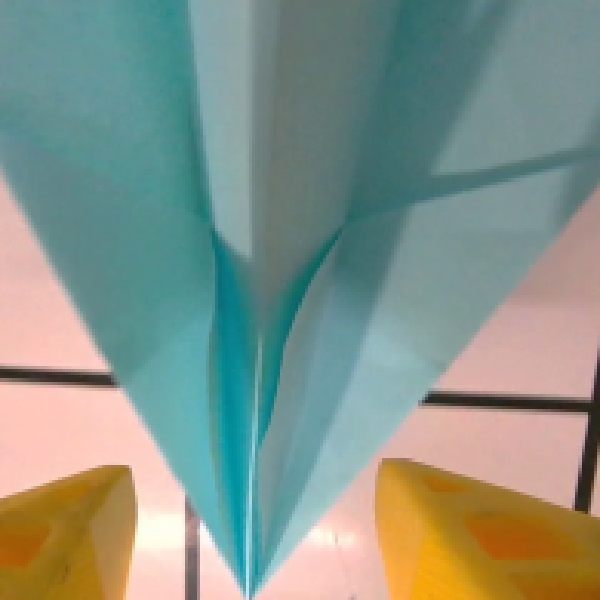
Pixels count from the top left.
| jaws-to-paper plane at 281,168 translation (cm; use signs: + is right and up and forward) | 0.6, 4.7, 4.2 |
